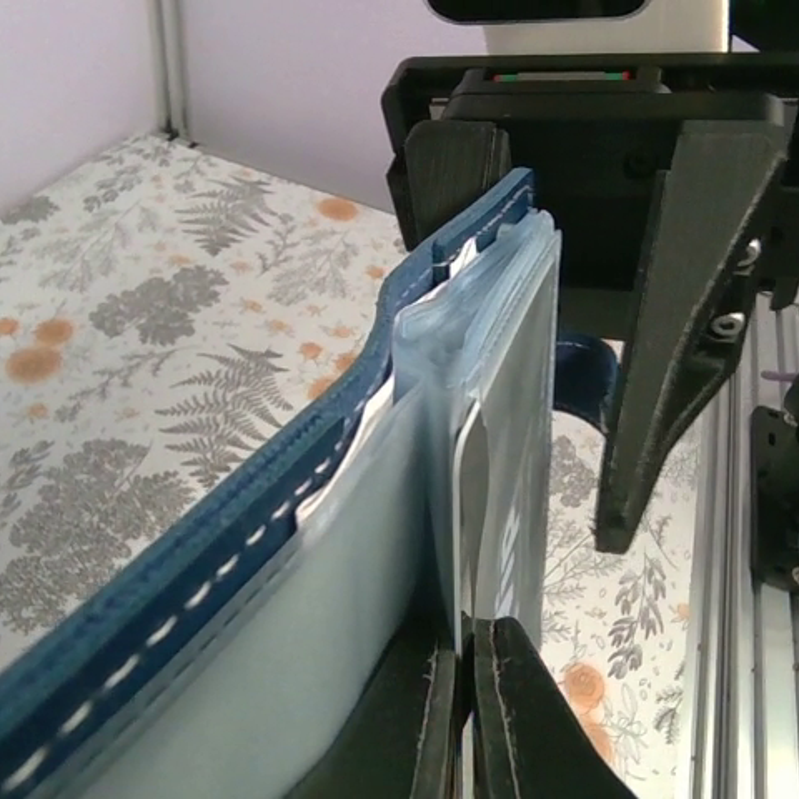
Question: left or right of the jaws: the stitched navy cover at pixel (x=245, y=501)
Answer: Should be left.

